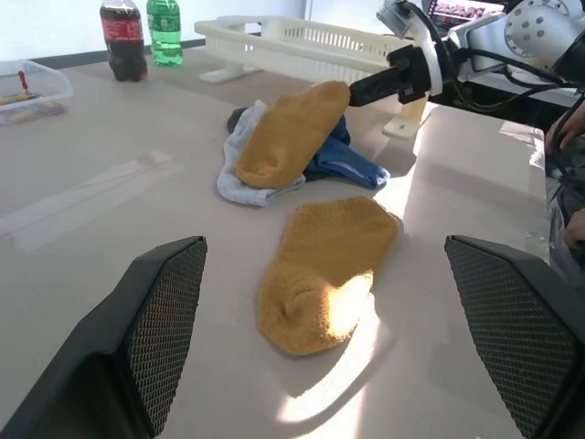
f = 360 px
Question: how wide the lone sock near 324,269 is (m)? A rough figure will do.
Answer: 0.08 m

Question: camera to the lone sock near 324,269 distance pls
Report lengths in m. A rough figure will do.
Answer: 0.28 m

